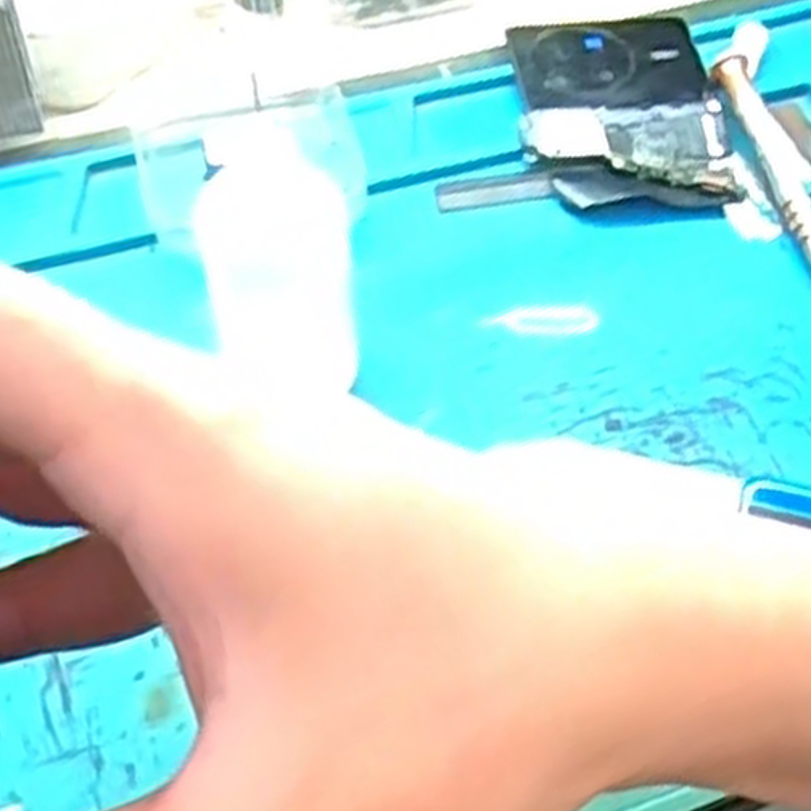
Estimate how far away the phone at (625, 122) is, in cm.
41.4
